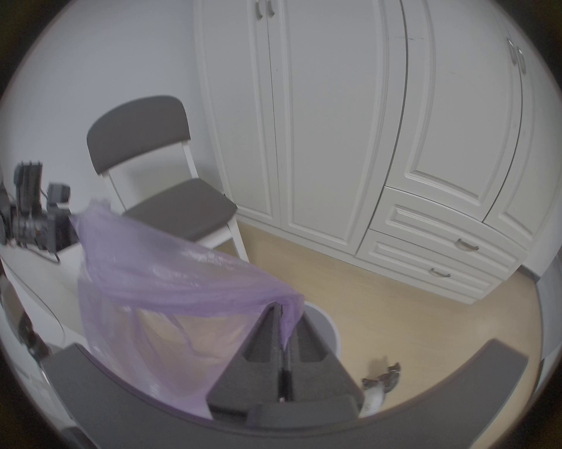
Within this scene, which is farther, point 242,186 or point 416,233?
point 242,186

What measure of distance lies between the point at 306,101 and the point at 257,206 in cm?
54.7

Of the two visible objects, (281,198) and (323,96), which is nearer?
(323,96)

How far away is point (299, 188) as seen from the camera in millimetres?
608

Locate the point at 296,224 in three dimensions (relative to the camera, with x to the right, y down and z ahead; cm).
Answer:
(7.8, -0.3, 74.7)

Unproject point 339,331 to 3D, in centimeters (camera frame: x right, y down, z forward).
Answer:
(22.6, 41.2, 49.2)

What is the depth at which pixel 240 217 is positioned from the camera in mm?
995

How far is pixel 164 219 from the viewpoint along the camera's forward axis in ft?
1.115

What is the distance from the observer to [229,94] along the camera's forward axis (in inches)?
18.71

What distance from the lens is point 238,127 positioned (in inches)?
22.02

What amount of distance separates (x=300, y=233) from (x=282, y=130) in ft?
1.582

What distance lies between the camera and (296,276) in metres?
0.699

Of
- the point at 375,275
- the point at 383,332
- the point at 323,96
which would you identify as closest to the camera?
the point at 323,96

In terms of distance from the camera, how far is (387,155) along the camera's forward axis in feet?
1.195

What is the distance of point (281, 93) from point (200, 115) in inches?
25.86

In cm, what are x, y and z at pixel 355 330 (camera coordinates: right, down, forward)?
(29.3, 41.3, 48.6)

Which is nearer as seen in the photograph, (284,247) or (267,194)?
(267,194)

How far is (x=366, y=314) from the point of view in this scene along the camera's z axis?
0.525 metres

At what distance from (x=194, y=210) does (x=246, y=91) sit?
0.470m

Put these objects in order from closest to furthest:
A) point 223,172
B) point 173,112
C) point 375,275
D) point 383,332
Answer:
point 173,112
point 383,332
point 375,275
point 223,172

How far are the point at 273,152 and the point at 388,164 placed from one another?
0.406 metres

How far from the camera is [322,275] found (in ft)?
2.273

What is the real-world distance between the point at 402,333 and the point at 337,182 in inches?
26.42
